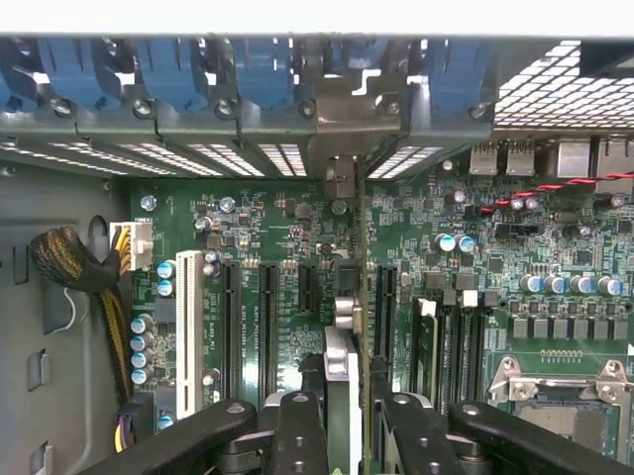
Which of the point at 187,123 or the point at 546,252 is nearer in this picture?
the point at 187,123

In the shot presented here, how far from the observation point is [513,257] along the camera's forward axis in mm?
206

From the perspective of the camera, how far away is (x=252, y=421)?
0.313 ft

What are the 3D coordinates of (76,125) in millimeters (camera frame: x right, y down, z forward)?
(-60, -29, 97)

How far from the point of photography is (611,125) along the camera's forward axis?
0.16 metres

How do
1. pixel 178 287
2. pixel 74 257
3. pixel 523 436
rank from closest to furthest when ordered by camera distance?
pixel 523 436 → pixel 74 257 → pixel 178 287

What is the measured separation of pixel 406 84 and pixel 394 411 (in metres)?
0.08

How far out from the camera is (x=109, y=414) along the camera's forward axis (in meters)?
0.20

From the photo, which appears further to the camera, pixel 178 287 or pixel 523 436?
pixel 178 287

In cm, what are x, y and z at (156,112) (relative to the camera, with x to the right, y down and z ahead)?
(-4.0, -3.3, 9.7)

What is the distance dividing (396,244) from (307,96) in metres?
0.12

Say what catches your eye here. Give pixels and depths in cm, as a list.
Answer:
- green motherboard (266, 237): 20.7 cm
- CPU socket (561, 406): 20.7 cm
- gpu (341, 366): 12.9 cm

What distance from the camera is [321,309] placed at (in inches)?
8.21

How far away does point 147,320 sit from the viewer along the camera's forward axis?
0.679 feet

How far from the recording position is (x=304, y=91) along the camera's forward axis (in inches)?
3.75

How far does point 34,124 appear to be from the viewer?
0.318 ft

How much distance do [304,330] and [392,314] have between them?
47mm

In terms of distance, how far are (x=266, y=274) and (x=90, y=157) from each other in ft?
0.31
